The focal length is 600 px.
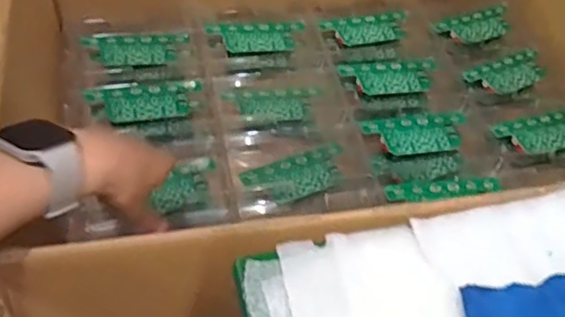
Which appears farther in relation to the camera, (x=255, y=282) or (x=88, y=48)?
(x=88, y=48)

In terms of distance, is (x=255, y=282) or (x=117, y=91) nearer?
(x=255, y=282)

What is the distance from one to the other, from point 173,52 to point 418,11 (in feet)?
1.170

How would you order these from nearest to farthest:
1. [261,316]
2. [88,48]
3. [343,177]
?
[261,316] < [343,177] < [88,48]

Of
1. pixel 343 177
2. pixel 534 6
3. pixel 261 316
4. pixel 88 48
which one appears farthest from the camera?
pixel 534 6

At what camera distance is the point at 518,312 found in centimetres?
34.6

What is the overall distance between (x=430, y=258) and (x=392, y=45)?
21.11 inches

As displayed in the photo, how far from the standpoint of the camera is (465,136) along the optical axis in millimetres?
766

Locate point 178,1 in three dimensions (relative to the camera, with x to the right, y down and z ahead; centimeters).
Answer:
(-15.5, -23.4, 90.1)

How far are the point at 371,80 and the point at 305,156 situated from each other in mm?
139

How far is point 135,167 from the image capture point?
44.7cm

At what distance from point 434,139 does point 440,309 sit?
1.309 feet

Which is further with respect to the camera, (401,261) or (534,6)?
(534,6)

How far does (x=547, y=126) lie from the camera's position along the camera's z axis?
2.448 ft

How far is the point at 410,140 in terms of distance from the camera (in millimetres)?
719

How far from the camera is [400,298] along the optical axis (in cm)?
35.3

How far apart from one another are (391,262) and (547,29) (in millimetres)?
638

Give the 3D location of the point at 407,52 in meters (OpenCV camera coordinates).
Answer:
(0.177, -0.150, 0.857)

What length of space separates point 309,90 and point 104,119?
0.862 feet

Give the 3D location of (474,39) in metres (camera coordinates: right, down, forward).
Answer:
(0.269, -0.167, 0.846)

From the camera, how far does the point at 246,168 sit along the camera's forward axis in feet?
2.268

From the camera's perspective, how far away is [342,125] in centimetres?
75.3

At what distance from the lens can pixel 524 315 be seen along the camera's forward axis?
34.5 centimetres
